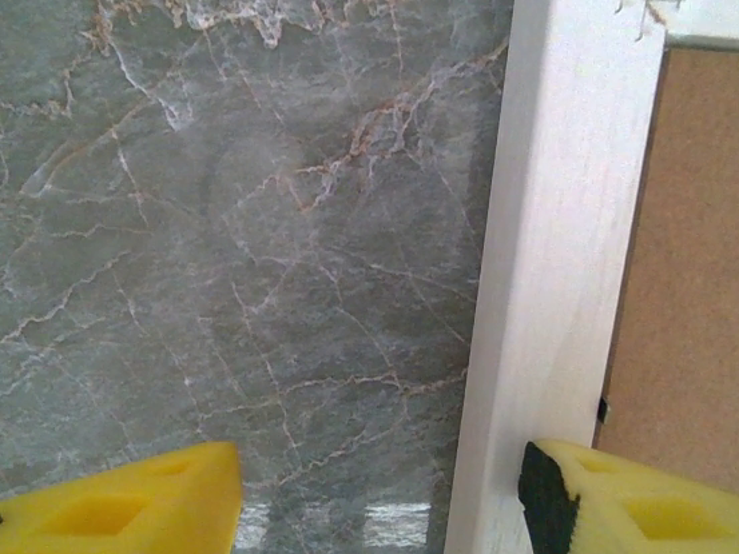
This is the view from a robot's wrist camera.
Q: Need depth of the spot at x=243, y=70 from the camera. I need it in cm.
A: 10.3 centimeters
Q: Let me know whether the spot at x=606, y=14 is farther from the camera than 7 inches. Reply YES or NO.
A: NO
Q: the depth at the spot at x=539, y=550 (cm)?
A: 8.4 centimeters
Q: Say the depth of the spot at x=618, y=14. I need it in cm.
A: 7.8 centimeters
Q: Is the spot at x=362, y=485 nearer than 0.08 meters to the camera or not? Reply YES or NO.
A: NO
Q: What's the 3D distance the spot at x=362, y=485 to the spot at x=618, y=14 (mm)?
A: 106 millimeters
